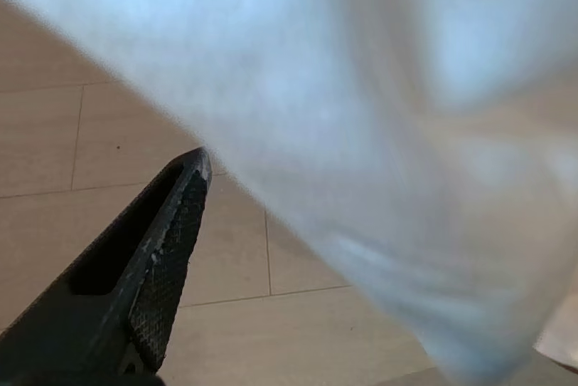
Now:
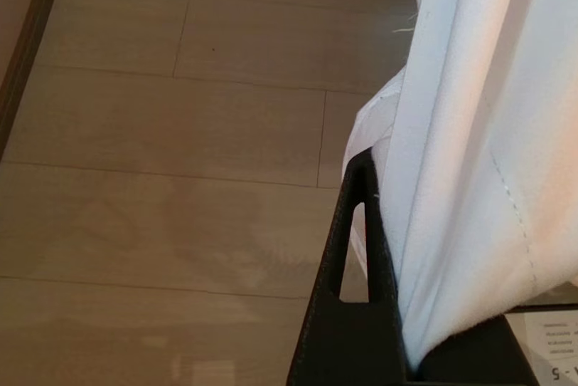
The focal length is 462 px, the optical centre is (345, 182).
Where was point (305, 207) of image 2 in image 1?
[260, 325]
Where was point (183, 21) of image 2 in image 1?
[77, 119]
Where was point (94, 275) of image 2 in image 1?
out of view
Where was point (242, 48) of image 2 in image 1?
[154, 138]
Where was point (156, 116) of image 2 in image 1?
[55, 244]
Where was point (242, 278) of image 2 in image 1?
out of view
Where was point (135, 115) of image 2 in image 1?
[28, 249]
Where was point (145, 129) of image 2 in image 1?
[42, 265]
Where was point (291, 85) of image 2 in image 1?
[220, 171]
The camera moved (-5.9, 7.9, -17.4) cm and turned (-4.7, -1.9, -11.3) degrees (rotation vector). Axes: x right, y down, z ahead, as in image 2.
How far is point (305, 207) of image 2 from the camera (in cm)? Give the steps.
Match in image 1: (260, 325)
Lens distortion: small
Corrected for the turn = (260, 325) rotated by (4.7, 1.9, 11.3) degrees = (255, 267)
Disparity in y = 267 - 207 = 60 px
Pixels from centre = 267 - 182 = 85 px
Depth = (focal length * move down - pixels from centre * move ahead) / disparity = (462 * 7.9 - 85 * (-17.4)) / 60 = (3649.8 - (-1479)) / 60 = 5128.8 / 60 = 85.5 cm
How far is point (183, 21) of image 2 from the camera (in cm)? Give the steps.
Match in image 1: (77, 119)
Lens distortion: small
Corrected for the turn = (77, 119) rotated by (4.7, 1.9, 11.3) degrees = (113, 31)
Disparity in x = 113 - 183 = -70 px
Pixels from centre = 113 - 345 = -232 px
Depth = (focal length * move right - pixels from centre * move ahead) / disparity = (462 * (-5.9) - (-232) * (-17.4)) / (-70) = (-2725.8 - 4036.8) / (-70) = -6762.6 / (-70) = 96.6 cm
